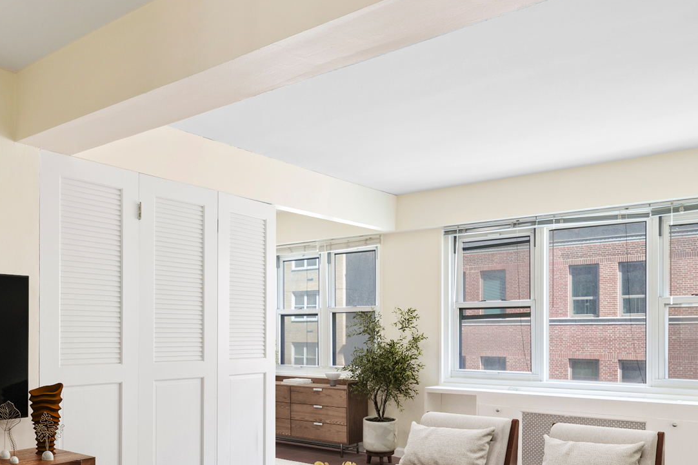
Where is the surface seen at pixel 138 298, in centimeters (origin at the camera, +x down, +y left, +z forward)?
(41, 131, 404)

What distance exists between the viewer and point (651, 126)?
4.78 m

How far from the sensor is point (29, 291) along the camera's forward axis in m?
3.42

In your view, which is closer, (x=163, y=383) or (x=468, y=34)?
(x=468, y=34)

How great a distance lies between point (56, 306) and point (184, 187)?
4.14 ft

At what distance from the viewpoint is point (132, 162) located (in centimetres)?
411

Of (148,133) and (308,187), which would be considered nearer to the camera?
(148,133)

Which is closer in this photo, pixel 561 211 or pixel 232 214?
pixel 232 214

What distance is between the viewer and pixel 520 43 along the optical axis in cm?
339

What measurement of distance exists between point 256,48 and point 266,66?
0.58 feet

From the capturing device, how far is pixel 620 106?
434 cm

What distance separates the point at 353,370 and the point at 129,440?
3.04 metres

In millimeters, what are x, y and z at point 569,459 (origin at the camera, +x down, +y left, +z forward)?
(1338, -1261, 3974)

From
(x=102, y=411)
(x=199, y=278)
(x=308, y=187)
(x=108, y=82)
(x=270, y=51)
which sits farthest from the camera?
(x=308, y=187)

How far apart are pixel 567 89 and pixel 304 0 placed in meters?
2.11

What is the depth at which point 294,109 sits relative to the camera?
4.21m

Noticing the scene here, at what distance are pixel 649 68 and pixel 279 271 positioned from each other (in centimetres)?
516

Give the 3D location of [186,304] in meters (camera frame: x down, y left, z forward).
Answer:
(0.49, 1.10, 4.39)

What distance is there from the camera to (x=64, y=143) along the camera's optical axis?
3.56m

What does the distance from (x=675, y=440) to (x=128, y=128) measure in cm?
446

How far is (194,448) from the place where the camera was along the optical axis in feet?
14.2

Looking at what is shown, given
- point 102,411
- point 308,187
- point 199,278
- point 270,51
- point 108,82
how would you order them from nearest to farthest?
1. point 270,51
2. point 108,82
3. point 102,411
4. point 199,278
5. point 308,187

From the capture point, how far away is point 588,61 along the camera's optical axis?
3.63m
